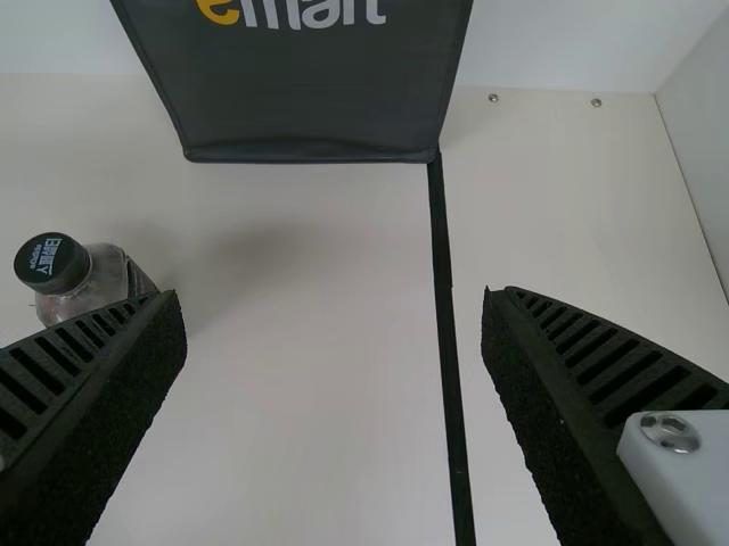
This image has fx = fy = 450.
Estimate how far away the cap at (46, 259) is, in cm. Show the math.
True span ≈ 4.3 cm
Edges: (25, 243), (79, 283)
Span in pixels = √((79 - 25)² + (283 - 243)²) = 67 px
Distance = focal length × true span / span in pixels = 450 × 4.3 / 67 = 28.9 cm
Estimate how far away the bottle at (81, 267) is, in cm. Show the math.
True span ≈ 7.3 cm
Edges: (28, 286), (125, 253)
Span in pixels = √((125 - 28)² + (286 - 253)²) = 102 px
Distance = focal length × true span / span in pixels = 450 × 7.3 / 102 = 32.2 cm
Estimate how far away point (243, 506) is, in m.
0.38
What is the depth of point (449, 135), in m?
0.56
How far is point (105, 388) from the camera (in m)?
0.08
